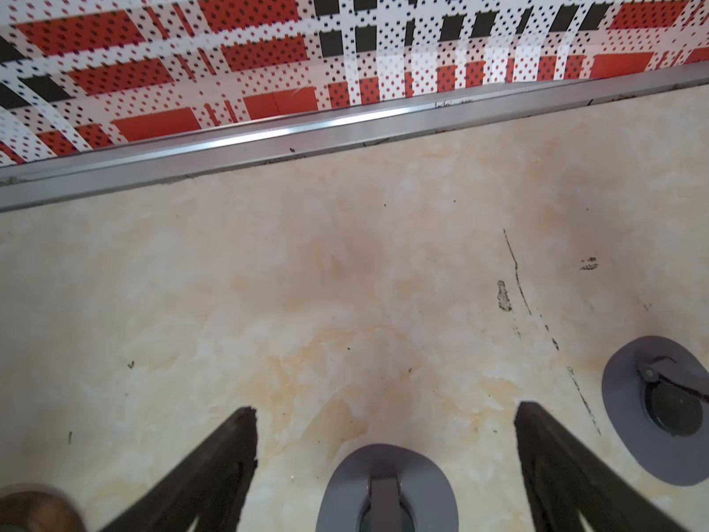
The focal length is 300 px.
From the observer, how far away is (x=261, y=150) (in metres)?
0.279

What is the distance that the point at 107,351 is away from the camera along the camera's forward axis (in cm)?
22.1

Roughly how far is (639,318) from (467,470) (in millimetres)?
165

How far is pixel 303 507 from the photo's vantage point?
184mm

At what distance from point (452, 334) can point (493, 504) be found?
0.097 metres

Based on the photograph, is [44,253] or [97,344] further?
[44,253]

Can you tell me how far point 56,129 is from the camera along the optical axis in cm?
28.9

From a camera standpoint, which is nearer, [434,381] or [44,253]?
[434,381]

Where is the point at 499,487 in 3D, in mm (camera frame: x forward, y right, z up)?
(178, 90, -129)

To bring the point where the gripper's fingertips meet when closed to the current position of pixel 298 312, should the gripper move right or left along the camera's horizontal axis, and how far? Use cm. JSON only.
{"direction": "left", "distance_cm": 5.0}

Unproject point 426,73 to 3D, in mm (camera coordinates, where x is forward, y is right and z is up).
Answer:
(291, 73, 181)

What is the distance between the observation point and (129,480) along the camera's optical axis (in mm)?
196

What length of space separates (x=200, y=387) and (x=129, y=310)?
0.076 meters

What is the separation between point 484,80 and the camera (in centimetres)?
29.8

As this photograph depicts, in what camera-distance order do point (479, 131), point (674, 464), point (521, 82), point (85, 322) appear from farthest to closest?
point (521, 82)
point (479, 131)
point (85, 322)
point (674, 464)

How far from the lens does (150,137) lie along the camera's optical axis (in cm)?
30.9

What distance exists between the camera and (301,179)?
25.5 centimetres

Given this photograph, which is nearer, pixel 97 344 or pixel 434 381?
pixel 434 381

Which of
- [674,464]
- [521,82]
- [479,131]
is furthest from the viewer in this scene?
[521,82]

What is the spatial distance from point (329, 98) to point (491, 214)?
192 millimetres

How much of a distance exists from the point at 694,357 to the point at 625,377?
56mm

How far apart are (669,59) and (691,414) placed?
1.141 feet

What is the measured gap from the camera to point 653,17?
259 millimetres

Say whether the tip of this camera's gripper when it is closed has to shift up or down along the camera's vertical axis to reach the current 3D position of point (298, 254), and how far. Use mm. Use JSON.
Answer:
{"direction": "up", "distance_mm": 58}

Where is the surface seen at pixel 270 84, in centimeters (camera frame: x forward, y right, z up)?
(28.5, -7.7, 15.8)

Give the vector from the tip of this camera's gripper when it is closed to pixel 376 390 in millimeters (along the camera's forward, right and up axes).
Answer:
(106, 5, -29)

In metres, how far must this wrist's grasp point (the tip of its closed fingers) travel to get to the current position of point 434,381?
0.116
